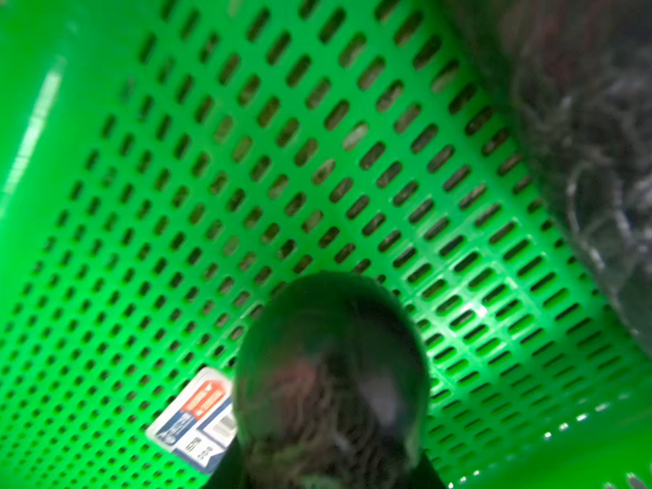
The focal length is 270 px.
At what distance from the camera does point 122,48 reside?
7.4 cm

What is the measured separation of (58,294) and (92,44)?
8.3 cm

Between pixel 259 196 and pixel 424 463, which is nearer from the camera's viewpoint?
pixel 424 463

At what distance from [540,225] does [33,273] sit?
17.4 cm

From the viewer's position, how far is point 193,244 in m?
0.091

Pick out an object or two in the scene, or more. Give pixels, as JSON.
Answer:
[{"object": "eggplant", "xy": [330, 382]}]

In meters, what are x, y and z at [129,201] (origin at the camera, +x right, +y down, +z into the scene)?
(-0.064, -0.013, 0.088)

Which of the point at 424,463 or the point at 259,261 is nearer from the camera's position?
the point at 424,463

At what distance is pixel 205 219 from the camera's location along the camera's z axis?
0.088 m

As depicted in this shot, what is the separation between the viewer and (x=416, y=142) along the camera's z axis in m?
0.077

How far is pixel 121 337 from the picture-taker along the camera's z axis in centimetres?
10.6

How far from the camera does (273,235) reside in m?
0.088

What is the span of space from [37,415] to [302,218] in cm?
15.9

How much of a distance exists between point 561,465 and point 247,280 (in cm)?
14.1

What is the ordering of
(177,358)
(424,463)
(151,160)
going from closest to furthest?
1. (424,463)
2. (151,160)
3. (177,358)

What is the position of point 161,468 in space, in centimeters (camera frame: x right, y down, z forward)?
(-8.1, 10.3, 12.9)

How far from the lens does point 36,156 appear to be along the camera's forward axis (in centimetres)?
8.5

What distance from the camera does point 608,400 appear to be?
100mm
